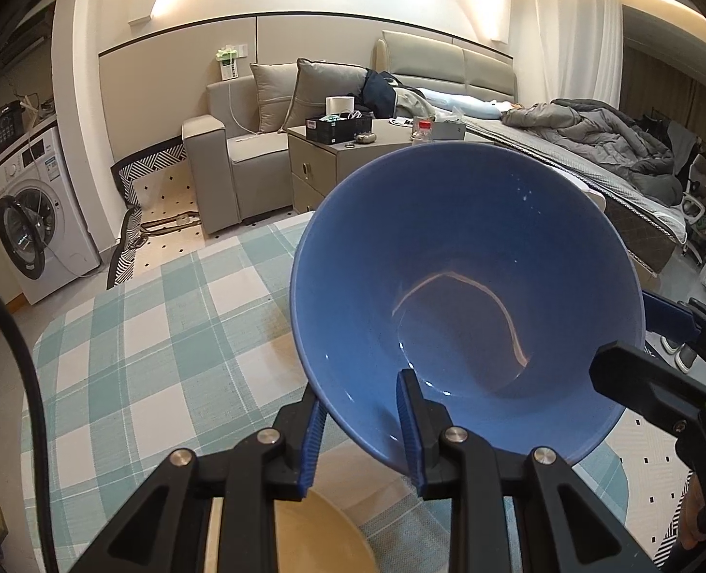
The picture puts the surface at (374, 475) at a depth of 20.9 centimetres.
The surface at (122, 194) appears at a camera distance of 136.2 centimetres.
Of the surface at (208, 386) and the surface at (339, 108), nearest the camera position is the surface at (208, 386).
